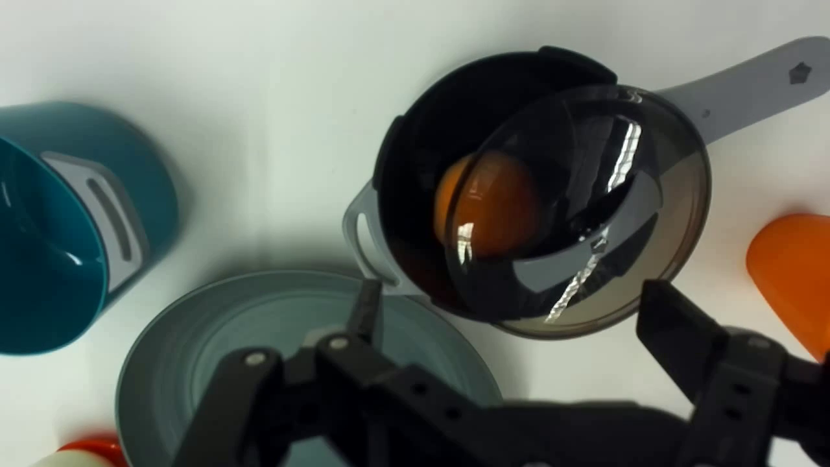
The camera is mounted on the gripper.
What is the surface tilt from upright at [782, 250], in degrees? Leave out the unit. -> 5
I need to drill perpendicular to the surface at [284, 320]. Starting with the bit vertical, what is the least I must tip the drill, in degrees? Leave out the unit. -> 9
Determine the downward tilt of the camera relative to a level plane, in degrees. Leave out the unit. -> 68
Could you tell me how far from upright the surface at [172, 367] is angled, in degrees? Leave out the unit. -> 63
